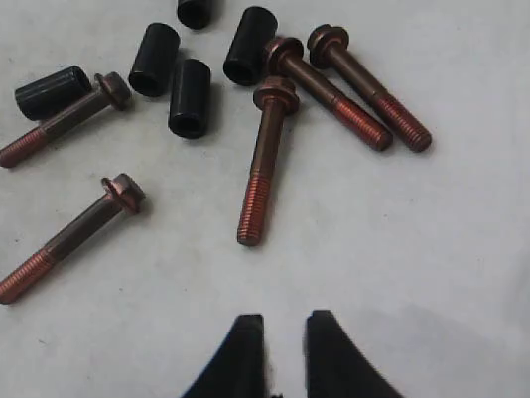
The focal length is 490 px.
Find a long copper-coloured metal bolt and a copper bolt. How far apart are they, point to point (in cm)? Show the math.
Long copper-coloured metal bolt: at (124, 196), depth ~ 19.4 cm
Copper bolt: at (276, 99), depth ~ 20.4 cm
Offset across the image ~ 7.2 cm
Depth offset = 20.4 - 19.4 = 1.0 cm
Total distance = sqrt(offset across the image**2 + depth offset**2) = sqrt(7.2**2 + 1.0**2) = 7.3 cm
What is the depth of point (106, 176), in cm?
22.0
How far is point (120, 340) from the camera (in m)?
0.180
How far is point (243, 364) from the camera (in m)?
0.098
